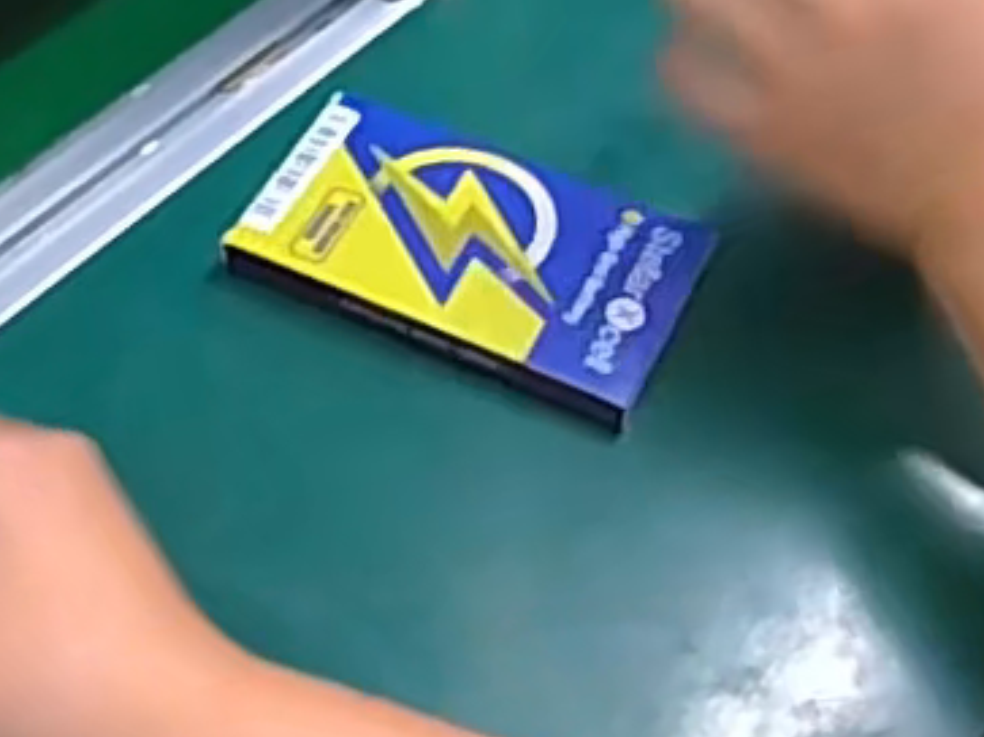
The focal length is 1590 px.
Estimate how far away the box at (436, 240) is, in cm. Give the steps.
Endpoints: (274, 169), (672, 337)
Physical span ≈ 13.5 cm
Span in the image = √((672 − 274)² + (337 − 169)²) = 432 px
Distance from the camera = focal length × physical span / span in the image = 1590 × 13.5 / 432 = 49.7 cm
